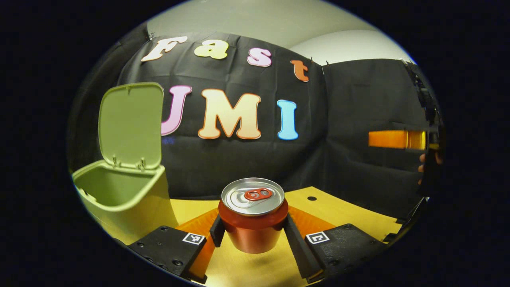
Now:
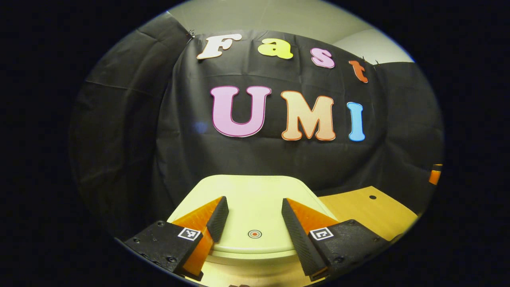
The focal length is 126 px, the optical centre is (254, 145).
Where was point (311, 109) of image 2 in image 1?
[233, 107]
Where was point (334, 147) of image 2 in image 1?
[259, 146]
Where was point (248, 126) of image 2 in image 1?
[167, 124]
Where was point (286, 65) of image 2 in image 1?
[216, 65]
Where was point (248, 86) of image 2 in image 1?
[172, 86]
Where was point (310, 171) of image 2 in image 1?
[233, 171]
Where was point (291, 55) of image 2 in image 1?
[225, 55]
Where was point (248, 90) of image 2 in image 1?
[171, 89]
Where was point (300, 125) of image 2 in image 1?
[218, 123]
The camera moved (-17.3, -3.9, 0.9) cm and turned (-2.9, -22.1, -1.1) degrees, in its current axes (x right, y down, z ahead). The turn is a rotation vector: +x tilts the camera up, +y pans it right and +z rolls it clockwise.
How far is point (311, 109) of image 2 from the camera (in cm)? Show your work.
Same point in image 1: (233, 107)
Lens distortion: too large to triangulate
Depth ≈ 60.2 cm
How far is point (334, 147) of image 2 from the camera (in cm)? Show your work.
Same point in image 1: (259, 146)
Lens distortion: too large to triangulate
Depth ≈ 61.9 cm
